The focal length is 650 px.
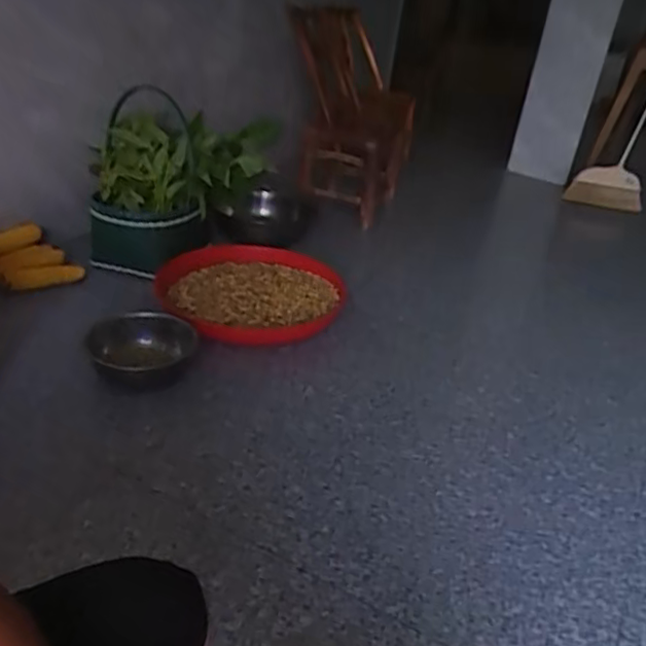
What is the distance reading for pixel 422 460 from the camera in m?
1.14

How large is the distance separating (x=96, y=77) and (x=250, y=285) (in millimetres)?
566

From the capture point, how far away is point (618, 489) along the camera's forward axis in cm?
114.2

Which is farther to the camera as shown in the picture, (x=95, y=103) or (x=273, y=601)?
(x=95, y=103)

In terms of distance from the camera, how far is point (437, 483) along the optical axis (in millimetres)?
1106

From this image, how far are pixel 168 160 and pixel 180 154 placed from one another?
0.03 m

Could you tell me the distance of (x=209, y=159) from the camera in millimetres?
1474

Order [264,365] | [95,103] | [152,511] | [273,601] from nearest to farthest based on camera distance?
[273,601] → [152,511] → [264,365] → [95,103]

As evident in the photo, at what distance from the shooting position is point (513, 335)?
155.4 centimetres

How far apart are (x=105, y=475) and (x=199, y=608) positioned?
630 millimetres

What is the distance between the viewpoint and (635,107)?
8.070 feet

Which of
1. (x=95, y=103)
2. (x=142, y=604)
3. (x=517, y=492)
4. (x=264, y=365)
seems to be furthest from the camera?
(x=95, y=103)

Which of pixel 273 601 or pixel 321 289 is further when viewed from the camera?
pixel 321 289

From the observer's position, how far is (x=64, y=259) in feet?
5.00

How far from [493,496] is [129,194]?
1.00 m

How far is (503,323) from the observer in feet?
5.09

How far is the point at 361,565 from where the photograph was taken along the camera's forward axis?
0.95 metres

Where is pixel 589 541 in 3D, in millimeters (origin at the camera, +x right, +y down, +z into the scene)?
(426, 349, 1033)

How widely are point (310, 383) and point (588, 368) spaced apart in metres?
0.68

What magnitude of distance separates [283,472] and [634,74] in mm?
2048

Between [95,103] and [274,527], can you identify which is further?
[95,103]

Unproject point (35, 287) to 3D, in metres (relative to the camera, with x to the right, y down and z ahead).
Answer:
(-0.646, -0.080, 1.454)

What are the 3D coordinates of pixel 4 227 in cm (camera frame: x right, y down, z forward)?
(-72.9, -21.8, 148.1)
